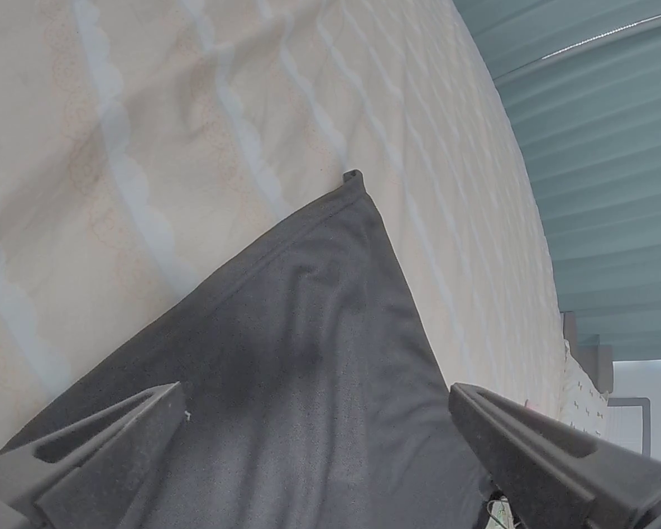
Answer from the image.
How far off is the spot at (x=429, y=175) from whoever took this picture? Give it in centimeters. 33.2
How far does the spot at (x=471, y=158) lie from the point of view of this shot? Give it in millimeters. 462
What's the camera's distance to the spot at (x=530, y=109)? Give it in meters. 1.058
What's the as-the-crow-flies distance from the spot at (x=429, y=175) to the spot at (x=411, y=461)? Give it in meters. 0.309
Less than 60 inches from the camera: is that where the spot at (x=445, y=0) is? Yes.
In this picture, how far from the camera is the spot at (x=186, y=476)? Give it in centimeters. 12.1
